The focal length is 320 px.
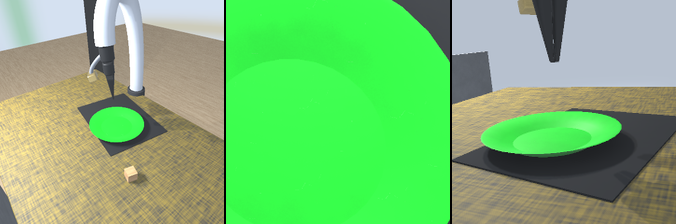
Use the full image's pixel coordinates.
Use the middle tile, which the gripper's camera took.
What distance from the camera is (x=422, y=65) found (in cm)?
18.4

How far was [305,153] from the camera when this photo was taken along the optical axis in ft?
0.686

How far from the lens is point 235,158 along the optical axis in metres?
0.209

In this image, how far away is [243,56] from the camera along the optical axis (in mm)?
192

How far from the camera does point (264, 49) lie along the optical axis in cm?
19.1

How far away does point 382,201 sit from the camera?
8.46 inches

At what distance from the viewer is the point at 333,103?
0.202 m
